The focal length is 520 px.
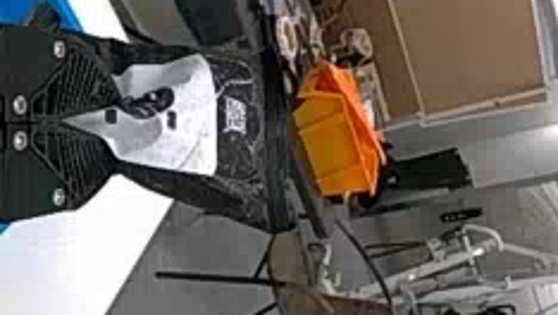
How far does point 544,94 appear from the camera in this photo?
3413 millimetres

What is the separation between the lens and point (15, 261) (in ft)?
1.600

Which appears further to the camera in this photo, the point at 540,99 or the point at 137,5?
the point at 540,99

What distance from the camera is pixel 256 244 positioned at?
9.252 feet

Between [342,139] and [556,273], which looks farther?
[556,273]

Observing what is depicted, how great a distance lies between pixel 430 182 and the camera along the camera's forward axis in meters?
5.037

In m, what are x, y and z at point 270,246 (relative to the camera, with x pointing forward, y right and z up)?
(1.883, -0.030, -0.317)

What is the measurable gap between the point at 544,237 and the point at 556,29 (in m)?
1.972

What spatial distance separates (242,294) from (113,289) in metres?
2.018

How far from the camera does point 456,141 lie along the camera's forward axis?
5.290m

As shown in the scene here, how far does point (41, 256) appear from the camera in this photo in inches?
20.33

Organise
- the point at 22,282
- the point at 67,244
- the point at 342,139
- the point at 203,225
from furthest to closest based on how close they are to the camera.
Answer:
the point at 203,225
the point at 342,139
the point at 67,244
the point at 22,282

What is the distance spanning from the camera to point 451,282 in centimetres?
427.1

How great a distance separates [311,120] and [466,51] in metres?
2.402

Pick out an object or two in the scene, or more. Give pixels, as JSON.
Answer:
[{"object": "packet", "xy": [242, 127]}]

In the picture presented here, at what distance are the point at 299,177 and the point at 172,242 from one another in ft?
2.967

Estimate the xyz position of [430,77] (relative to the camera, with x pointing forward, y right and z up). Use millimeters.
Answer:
(3556, 1049, 558)

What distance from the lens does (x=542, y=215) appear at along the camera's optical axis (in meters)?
4.792
